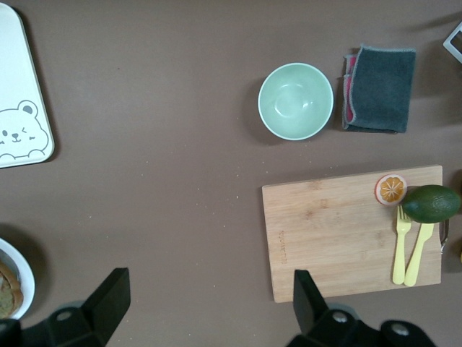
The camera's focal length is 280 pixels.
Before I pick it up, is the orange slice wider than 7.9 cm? No
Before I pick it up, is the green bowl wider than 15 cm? No
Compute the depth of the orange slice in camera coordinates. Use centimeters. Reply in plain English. The orange slice sits about 49.9 cm away.
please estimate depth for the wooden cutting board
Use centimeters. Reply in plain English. Somewhere near 51.8 cm.
